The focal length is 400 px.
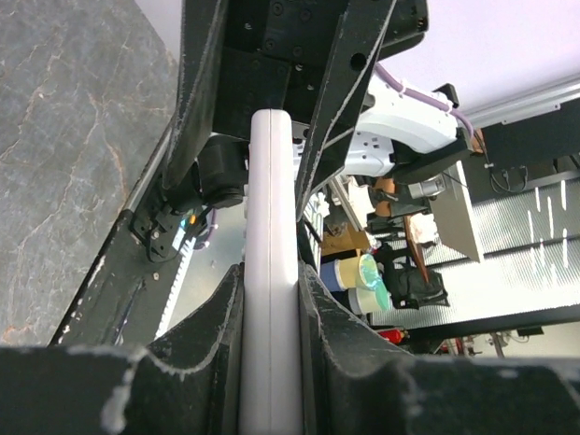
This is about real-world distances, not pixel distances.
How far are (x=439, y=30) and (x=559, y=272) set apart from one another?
4246 millimetres

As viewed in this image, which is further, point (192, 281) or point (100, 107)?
point (192, 281)

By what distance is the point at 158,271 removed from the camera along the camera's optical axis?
0.53 m

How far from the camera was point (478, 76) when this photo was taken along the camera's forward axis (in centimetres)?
73.3

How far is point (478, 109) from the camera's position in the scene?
0.78m

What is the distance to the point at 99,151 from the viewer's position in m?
0.49

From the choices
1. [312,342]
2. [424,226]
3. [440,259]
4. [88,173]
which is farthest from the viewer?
[440,259]

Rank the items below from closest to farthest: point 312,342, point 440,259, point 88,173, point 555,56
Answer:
point 312,342 → point 88,173 → point 555,56 → point 440,259

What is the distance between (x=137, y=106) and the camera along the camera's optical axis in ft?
1.91

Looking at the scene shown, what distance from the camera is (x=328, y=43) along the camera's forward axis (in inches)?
8.34

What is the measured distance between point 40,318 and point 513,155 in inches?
38.46

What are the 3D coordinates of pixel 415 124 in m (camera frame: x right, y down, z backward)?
(0.138, -0.103, -0.449)

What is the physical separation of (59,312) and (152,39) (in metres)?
0.48

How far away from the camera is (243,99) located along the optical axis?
0.23 metres

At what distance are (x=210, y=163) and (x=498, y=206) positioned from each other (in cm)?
479.2

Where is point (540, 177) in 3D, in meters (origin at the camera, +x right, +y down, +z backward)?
(2.735, -0.435, -4.452)

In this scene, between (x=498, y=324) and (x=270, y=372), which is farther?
(x=498, y=324)

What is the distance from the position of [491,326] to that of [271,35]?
4445 mm

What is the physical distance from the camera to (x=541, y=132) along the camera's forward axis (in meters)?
0.91

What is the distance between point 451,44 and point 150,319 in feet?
2.13

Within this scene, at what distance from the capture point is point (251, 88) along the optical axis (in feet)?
0.75

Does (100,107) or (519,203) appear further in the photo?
(519,203)

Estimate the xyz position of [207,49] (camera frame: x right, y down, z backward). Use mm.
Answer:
(-38, -78, -184)
